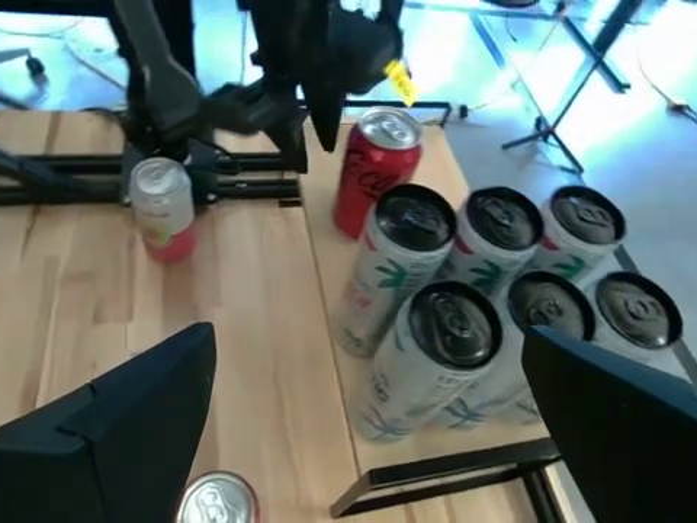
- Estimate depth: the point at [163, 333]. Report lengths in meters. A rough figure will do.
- Looks like 0.53 meters.
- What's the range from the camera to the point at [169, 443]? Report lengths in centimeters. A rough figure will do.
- Around 8 centimeters.
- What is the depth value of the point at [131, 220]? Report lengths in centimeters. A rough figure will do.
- The camera is 61 centimeters from the point at [131, 220].
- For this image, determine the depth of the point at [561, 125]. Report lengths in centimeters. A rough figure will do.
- It's 246 centimeters away.
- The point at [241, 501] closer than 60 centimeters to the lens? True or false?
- true
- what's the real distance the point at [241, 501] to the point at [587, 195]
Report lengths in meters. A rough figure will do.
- About 0.33 meters.
